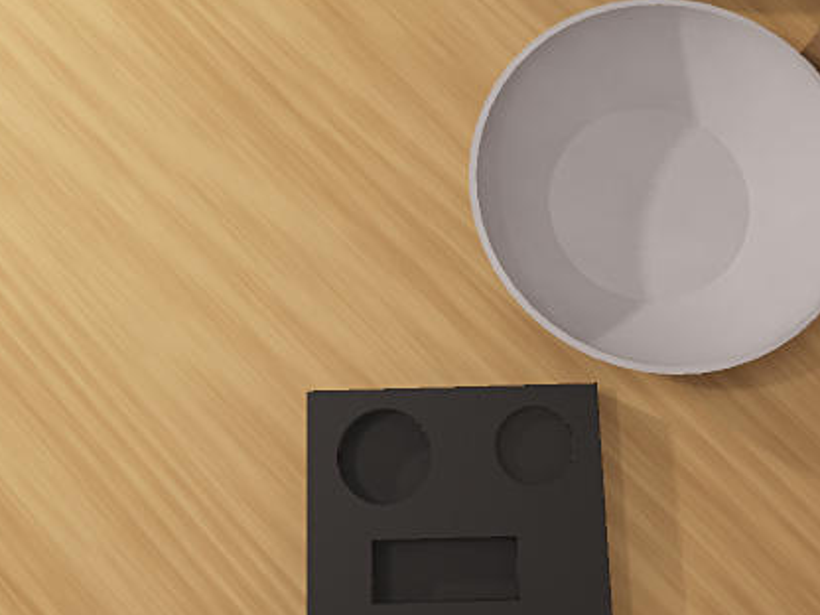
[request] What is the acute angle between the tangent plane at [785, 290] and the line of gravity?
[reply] 43°
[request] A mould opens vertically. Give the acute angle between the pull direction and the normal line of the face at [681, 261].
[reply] 0°
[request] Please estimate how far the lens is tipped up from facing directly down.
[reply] 11°
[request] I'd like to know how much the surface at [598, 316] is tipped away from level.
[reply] 41°
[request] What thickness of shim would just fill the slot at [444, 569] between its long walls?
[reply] 1 inch
